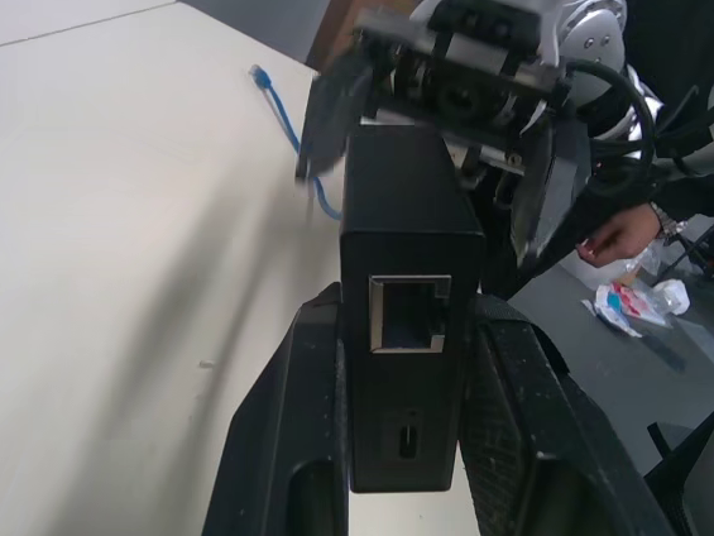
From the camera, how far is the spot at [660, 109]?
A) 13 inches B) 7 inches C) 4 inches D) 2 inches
A)
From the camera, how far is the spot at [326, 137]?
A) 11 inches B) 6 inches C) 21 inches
B)
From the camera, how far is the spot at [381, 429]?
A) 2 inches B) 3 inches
B)
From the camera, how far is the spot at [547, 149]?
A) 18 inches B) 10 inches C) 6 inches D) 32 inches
C)
